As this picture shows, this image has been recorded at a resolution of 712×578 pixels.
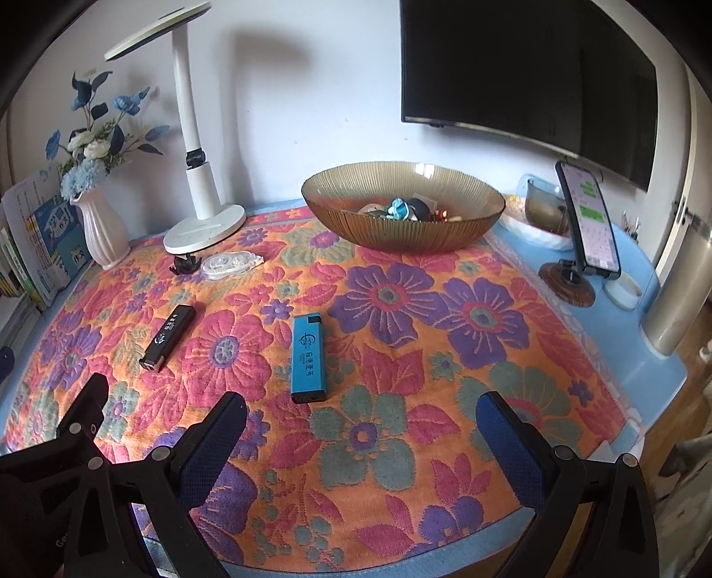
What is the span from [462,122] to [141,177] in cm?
64.7

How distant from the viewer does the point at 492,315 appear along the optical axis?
0.799 ft

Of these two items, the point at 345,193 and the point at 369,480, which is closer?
the point at 369,480

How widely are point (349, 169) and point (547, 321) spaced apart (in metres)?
0.37

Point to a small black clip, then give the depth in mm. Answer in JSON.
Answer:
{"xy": [185, 263], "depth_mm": 311}

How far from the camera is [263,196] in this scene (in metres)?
0.51

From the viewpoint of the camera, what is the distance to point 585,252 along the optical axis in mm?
228

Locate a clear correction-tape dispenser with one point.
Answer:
(229,263)

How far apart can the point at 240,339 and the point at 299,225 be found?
0.23 metres

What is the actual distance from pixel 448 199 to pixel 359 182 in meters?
0.15

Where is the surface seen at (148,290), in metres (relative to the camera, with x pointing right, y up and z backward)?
(-0.290, 0.034, -0.298)

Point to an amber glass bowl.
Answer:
[403,231]

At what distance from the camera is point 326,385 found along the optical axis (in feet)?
0.64

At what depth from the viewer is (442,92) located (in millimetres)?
329

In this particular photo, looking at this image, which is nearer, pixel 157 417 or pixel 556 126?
pixel 157 417

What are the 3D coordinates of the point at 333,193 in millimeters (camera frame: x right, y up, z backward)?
(-40, 188, -394)

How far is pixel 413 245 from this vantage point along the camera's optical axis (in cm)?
27.7

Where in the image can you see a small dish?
(624,292)

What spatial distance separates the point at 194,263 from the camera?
0.31 meters

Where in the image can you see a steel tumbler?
(677,285)

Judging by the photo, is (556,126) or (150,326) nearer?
(150,326)

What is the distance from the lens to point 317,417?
176 millimetres

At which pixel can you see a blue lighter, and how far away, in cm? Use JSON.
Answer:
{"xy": [307, 358], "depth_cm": 20.0}
